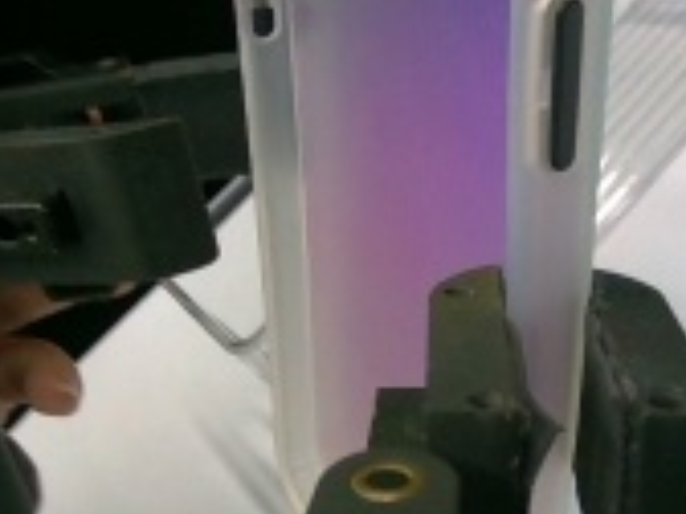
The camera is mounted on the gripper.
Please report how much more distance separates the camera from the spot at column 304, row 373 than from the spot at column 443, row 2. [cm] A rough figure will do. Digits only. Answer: 4
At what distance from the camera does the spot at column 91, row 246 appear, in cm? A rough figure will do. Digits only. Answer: 16
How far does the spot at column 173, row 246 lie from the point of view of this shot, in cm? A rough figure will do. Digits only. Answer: 16
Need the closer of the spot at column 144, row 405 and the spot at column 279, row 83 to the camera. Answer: spot at column 279, row 83
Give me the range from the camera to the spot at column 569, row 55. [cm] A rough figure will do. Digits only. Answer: 8
